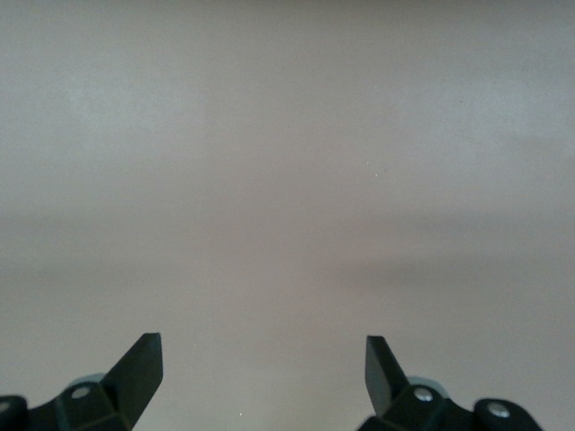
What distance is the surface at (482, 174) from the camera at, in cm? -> Depth: 53.7 centimetres.
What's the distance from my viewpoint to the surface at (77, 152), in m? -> I'd estimate 0.524 metres.
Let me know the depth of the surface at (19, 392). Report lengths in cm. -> Close to 60.3 centimetres.
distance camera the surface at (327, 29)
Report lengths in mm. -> I'd say 494 millimetres.
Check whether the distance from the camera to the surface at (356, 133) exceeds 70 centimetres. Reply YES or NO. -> NO.
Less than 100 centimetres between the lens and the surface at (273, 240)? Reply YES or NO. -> YES.
